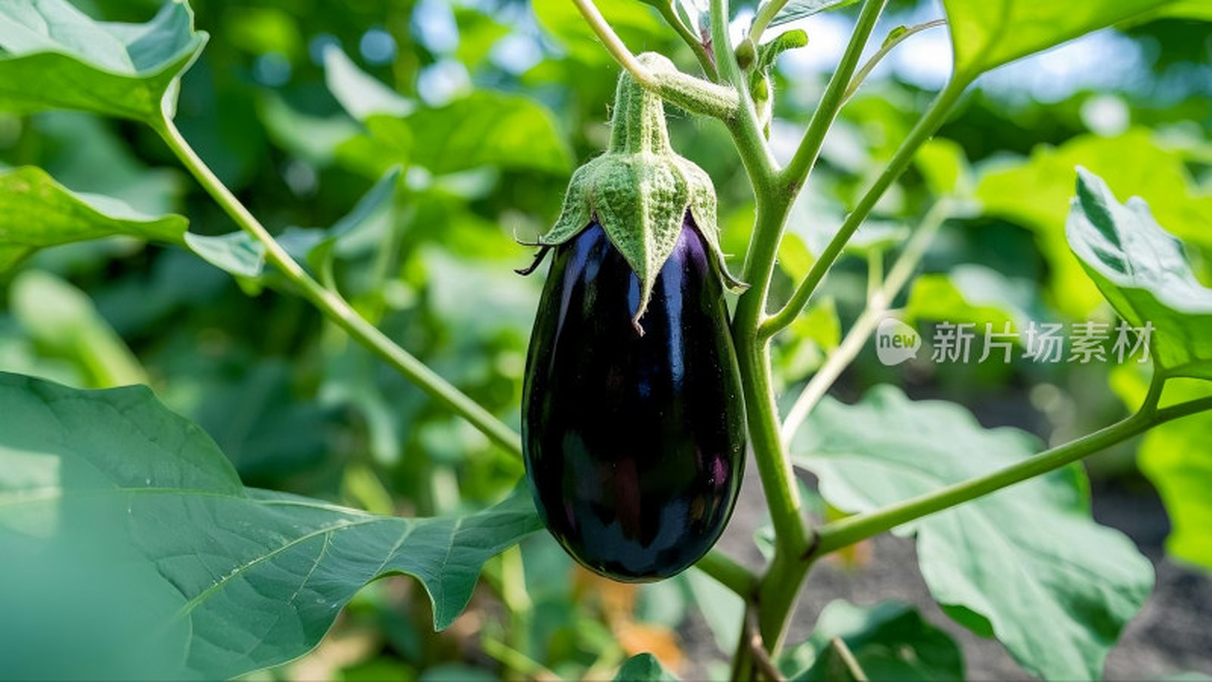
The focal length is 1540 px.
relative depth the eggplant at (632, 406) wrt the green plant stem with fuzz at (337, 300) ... -14.3 centimetres
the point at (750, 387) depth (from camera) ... 59.4 centimetres
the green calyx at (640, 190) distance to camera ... 56.4 centimetres
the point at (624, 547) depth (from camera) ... 57.1 centimetres
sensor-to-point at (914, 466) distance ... 77.4 centimetres
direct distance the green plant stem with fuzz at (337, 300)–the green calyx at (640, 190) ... 19.4 centimetres
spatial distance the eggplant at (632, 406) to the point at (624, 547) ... 5.5 centimetres
